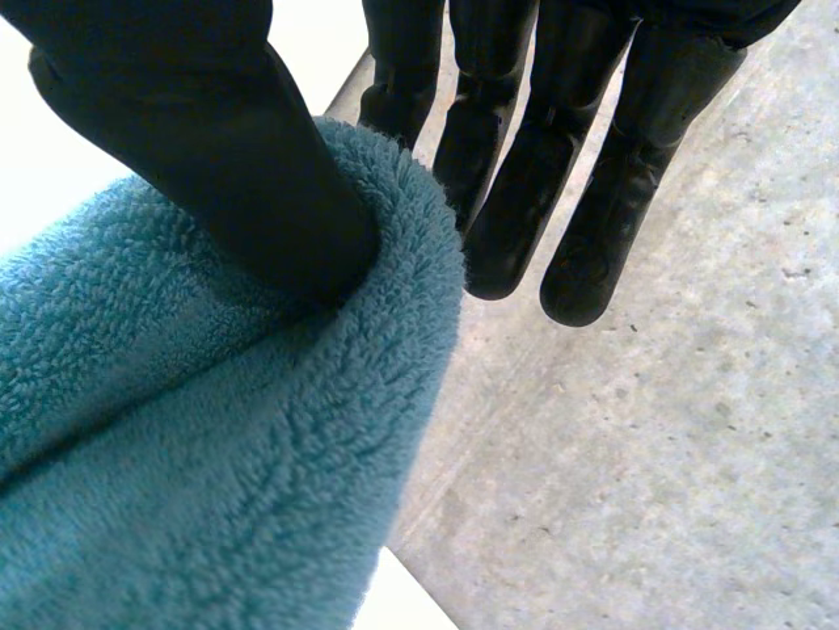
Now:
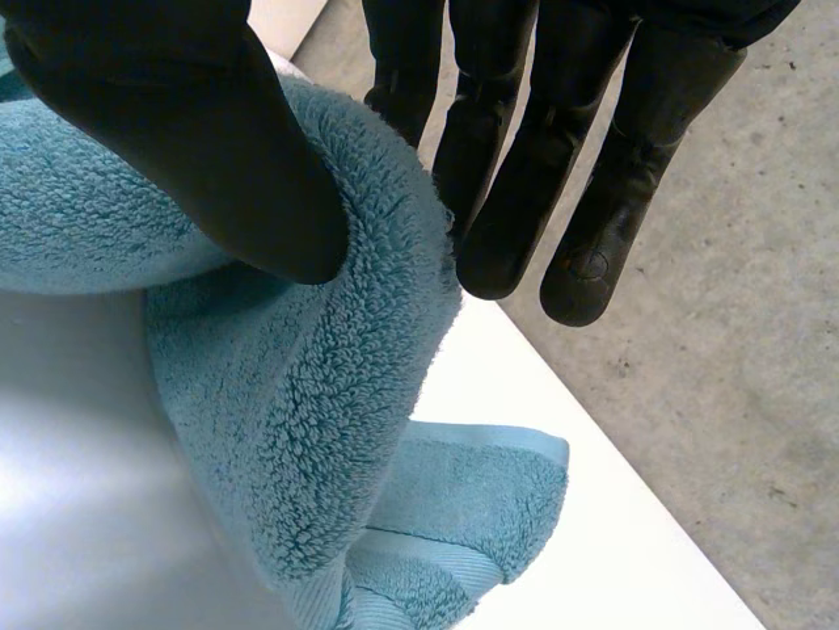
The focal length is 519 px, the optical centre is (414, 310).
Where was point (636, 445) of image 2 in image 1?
out of view
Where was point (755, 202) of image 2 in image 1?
[635, 455]
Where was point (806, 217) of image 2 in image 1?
[683, 468]
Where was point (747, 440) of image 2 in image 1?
out of view
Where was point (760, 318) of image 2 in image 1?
[670, 577]
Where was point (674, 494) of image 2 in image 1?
out of view
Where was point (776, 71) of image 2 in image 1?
[622, 333]
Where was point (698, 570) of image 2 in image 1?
out of view
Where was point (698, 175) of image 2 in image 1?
[578, 430]
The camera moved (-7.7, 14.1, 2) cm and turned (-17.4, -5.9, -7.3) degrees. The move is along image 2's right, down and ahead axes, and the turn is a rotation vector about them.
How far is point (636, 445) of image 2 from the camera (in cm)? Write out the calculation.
In image 1: out of view, so can't triangulate
Depth ~ 62.9 cm
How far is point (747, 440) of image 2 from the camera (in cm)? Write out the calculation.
In image 1: out of view, so can't triangulate
Depth ~ 56.8 cm
